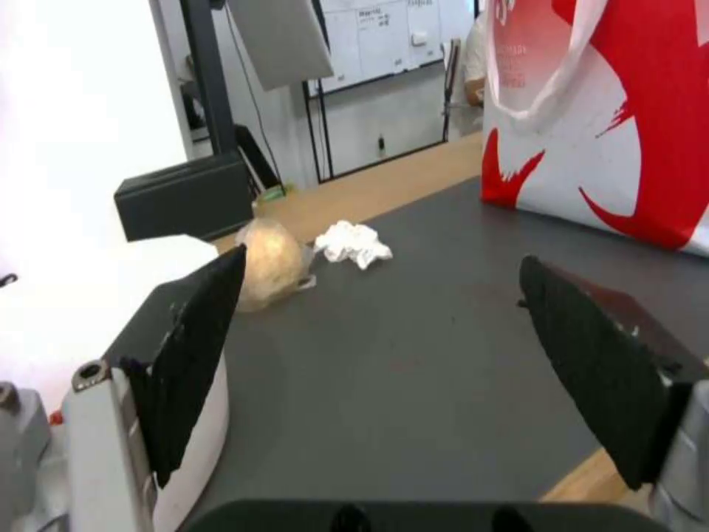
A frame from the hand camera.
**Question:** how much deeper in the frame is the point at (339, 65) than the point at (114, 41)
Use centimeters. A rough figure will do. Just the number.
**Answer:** 260

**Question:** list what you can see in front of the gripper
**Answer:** A red and white bag, a crumpled white tissue, a round tan item in clear plastic, a dark box, and a whiteboard in the background.

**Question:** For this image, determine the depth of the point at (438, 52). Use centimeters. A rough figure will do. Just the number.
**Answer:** 368

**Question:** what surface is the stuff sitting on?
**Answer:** dark grey mat on a wooden table

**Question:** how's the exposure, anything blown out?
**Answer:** Yes, the left side is blown out to white, but the rest is reasonably exposed.

